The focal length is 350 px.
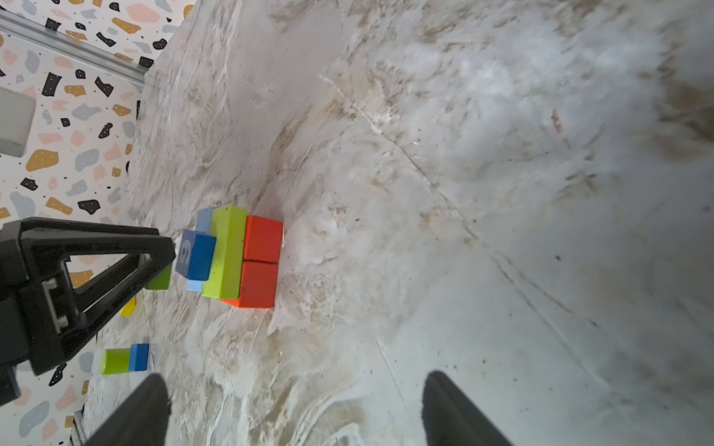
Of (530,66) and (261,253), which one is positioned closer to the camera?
(530,66)

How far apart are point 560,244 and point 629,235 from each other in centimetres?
1.9

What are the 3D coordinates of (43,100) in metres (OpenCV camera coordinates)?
(-0.681, -0.248, 0.628)

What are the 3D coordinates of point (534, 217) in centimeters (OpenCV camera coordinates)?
(6.6, -0.3, 14.8)

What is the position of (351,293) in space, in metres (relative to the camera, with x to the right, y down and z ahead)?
(-0.005, 0.037, 0.204)

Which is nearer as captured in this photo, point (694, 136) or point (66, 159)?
point (694, 136)

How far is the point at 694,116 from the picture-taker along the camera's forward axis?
4.86 inches

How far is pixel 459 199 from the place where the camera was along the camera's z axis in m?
0.17

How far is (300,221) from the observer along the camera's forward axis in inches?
9.68

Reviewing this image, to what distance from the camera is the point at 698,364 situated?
0.385ft

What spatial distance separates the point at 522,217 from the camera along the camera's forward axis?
0.496 feet

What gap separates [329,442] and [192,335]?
20.4 cm

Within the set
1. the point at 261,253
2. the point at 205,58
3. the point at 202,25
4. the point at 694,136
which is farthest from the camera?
the point at 202,25

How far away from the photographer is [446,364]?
0.16 meters

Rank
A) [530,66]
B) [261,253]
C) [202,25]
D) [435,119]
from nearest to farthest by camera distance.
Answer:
1. [530,66]
2. [435,119]
3. [261,253]
4. [202,25]

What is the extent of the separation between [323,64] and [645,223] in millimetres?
205

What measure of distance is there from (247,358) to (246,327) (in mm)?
21

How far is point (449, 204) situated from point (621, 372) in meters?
0.08

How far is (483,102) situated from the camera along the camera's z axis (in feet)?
0.55

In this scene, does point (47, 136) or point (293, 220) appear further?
point (47, 136)

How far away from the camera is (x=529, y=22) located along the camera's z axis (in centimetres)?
15.9

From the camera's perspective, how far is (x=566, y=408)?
0.14 metres

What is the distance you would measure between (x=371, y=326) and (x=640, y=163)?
12.6 cm
